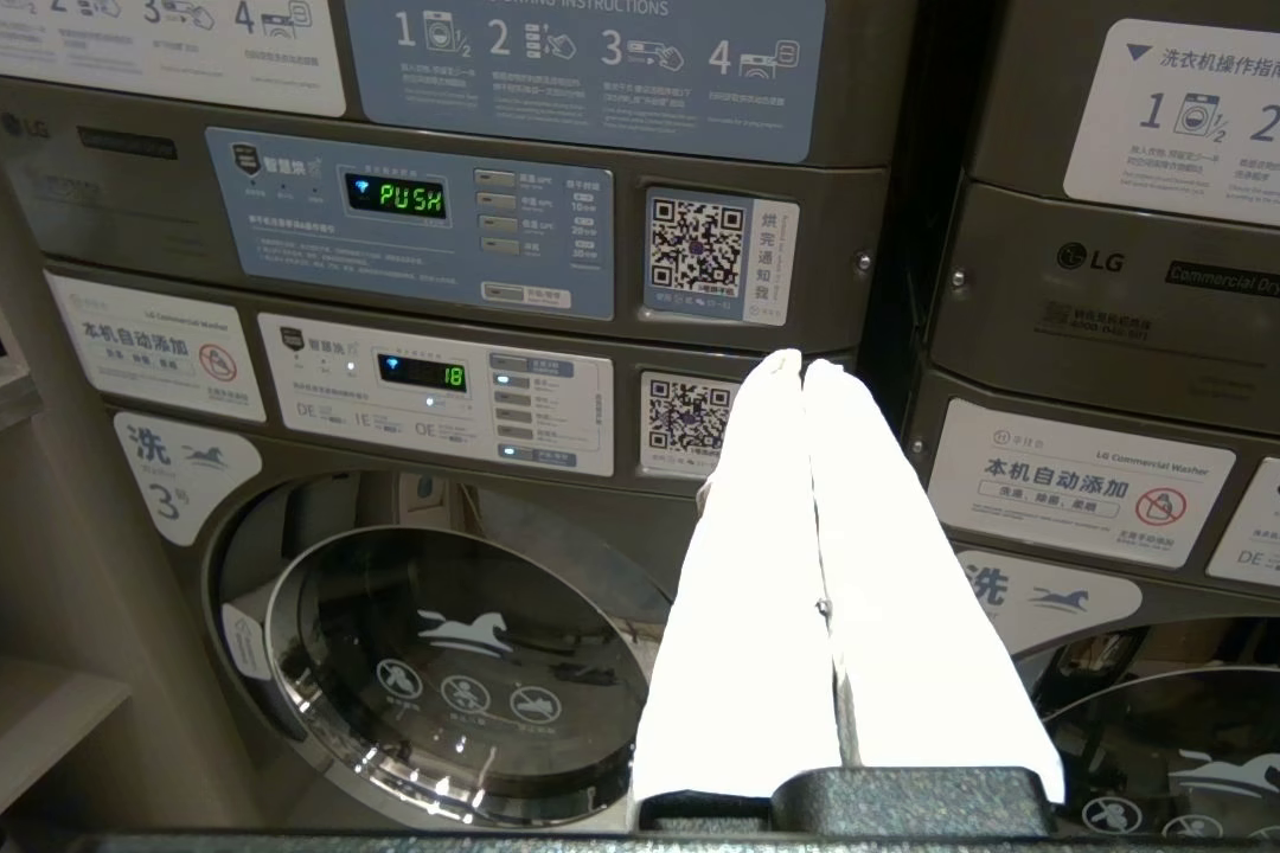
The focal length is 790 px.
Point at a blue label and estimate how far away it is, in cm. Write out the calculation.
Pixel: (659, 75)
Endpoints: (358, 81), (817, 81)
Apparent size = 817 - 358 = 459 px
Actual size: about 28.1 cm
Depth = focal length * actual size / apparent size = 790 * 28.1 / 459 = 48.4 cm
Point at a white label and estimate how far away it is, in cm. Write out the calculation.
Pixel: (1054, 483)
Endpoints: (935, 460), (1209, 511)
Apparent size = sqrt((1209 - 935)^2 + (511 - 460)^2) = 279 px
Actual size: about 19.2 cm
Depth = focal length * actual size / apparent size = 790 * 19.2 / 279 = 54.4 cm
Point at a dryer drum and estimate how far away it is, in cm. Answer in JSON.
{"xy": [459, 673], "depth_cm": 80.1}
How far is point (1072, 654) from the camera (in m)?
0.647
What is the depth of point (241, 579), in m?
0.780
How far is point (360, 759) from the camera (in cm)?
88.0
